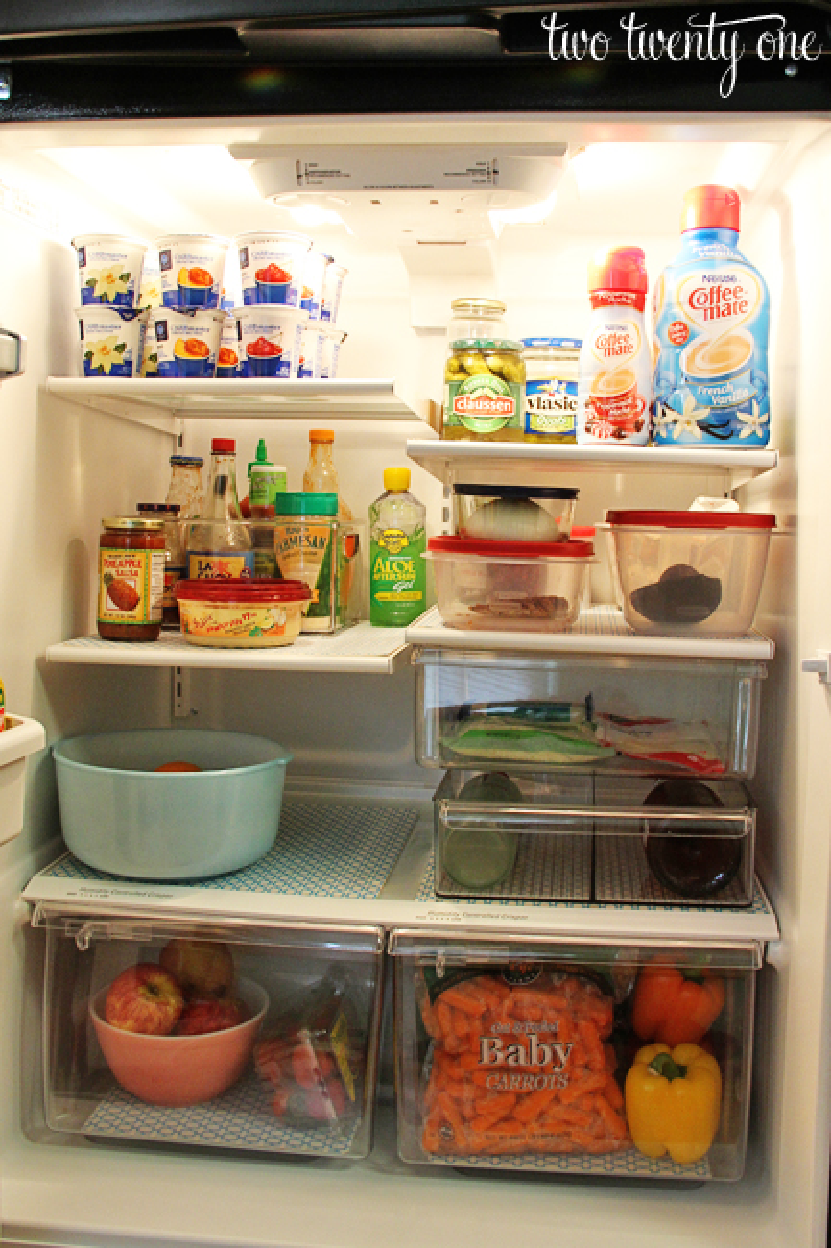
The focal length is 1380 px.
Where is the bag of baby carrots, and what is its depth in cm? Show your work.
Location: (519, 1064)
Edges: (419, 1003), (628, 1131)
Apparent size = sqrt((628 - 419)^2 + (1131 - 1003)^2) = 245 px
Physical size: about 25.6 cm
Depth = focal length * physical size / apparent size = 1380 * 25.6 / 245 = 144.2 cm
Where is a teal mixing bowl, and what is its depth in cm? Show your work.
Location: (169, 801)
Edges: (60, 801), (281, 799)
Apparent size = sqrt((281 - 60)^2 + (801 - 799)^2) = 221 px
Physical size: about 23.7 cm
Depth = focal length * physical size / apparent size = 1380 * 23.7 / 221 = 148.0 cm
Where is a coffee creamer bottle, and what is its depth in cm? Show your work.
Location: (711, 333)
Edges: (711, 187), (711, 444)
Apparent size = 444 - 187 = 257 px
Physical size: about 26.5 cm
Depth = focal length * physical size / apparent size = 1380 * 26.5 / 257 = 142.3 cm
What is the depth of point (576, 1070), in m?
1.429
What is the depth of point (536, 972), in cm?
144.3
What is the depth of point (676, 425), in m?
1.435
